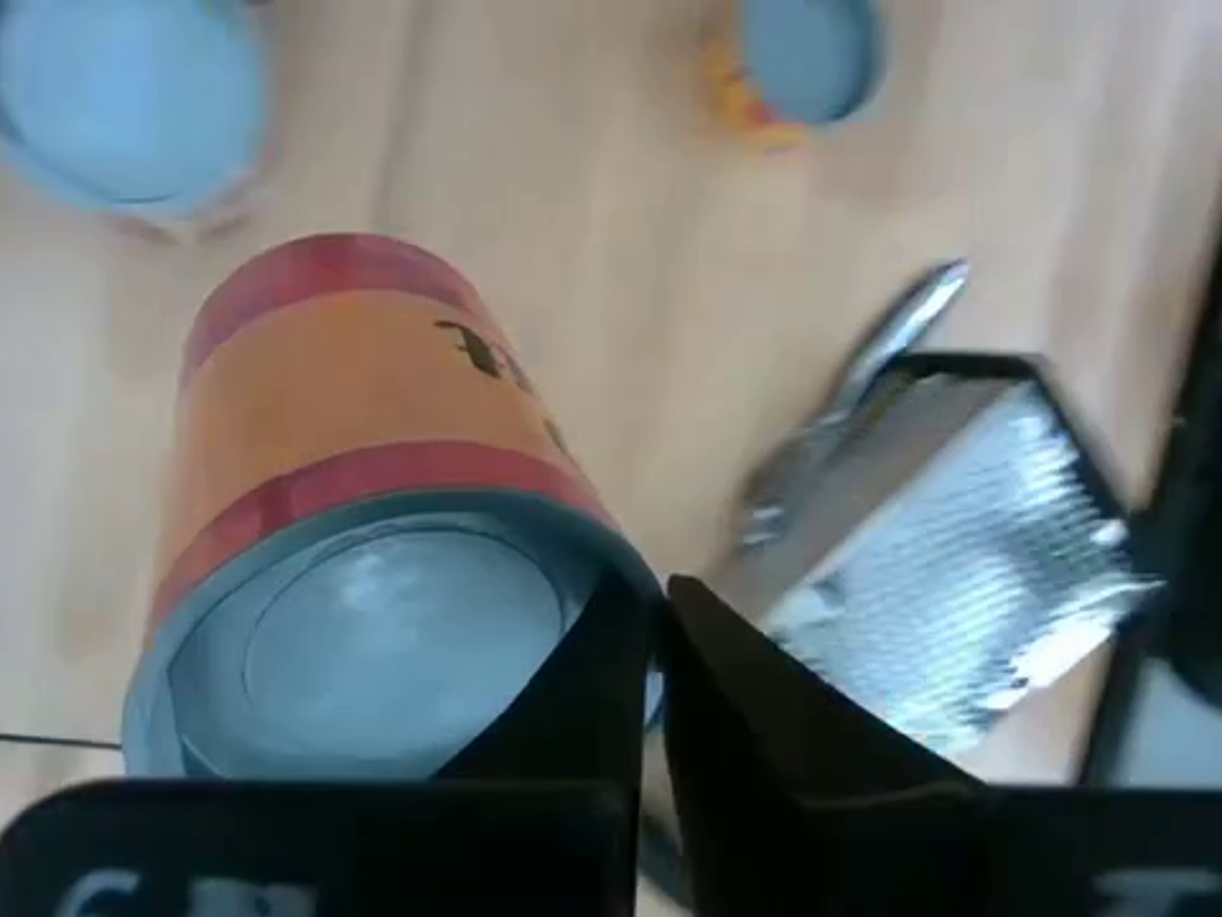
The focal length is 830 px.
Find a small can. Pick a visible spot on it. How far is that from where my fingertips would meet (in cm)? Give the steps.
Where the fingertips would meet: pixel (644, 611), depth ≈ 11.0 cm
Small can: pixel (795, 49), depth ≈ 31.5 cm
Forward = object depth - fingertip depth = 31.5 - 11.0 = 20.5 cm
Right of the fingertips ≈ 7.7 cm
Down from the fingertips ≈ -17.9 cm
Distance = sqrt(forward^2 + right^2 + down^2) = sqrt(20.5^2 + 7.7^2 + (-17.9)^2) = 28.3 cm
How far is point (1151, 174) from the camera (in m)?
0.404
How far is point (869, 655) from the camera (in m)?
0.313
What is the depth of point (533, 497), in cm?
9.5
